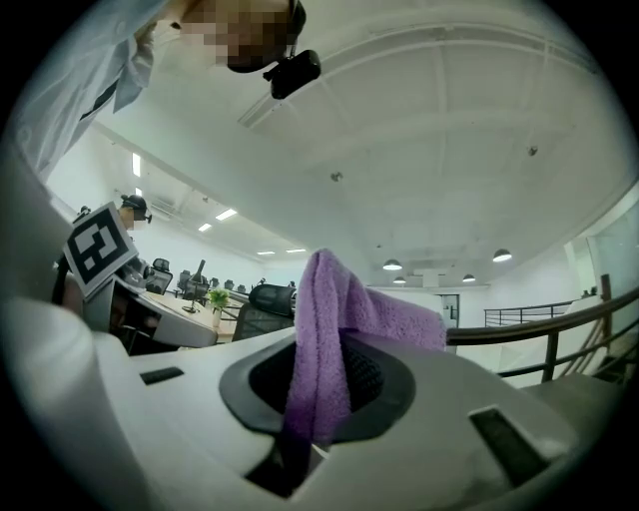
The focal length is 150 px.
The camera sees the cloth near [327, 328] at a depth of 0.3 feet.
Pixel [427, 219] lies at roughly 11.2 feet from the camera.
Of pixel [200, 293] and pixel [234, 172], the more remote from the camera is pixel [200, 293].
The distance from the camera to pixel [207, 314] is 3.8 feet.
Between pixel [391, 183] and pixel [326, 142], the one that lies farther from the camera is pixel [391, 183].
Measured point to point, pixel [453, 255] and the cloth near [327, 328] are 21.9 feet apart.
